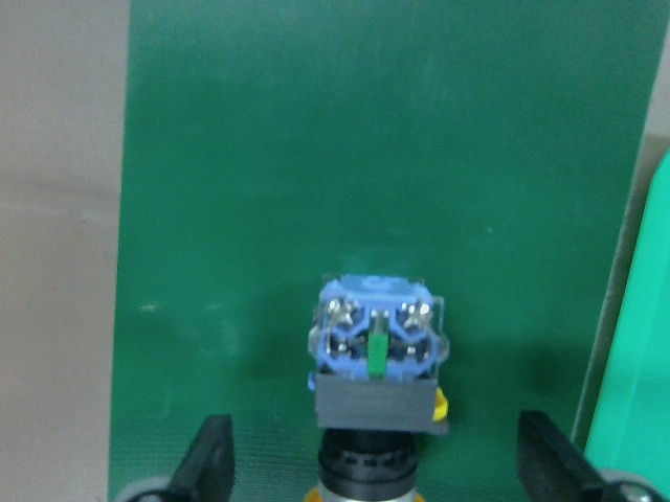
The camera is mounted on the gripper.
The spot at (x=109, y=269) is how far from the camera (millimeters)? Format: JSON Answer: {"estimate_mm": 218}
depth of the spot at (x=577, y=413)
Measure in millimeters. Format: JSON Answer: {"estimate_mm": 154}
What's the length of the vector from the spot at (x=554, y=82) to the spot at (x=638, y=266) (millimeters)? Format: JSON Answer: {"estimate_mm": 97}
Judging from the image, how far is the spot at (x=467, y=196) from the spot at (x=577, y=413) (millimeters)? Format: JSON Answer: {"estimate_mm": 79}
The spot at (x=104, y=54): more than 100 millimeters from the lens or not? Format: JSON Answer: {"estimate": true}
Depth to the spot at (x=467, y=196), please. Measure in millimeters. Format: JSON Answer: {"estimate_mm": 141}
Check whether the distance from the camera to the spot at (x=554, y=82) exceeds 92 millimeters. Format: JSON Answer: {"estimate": true}
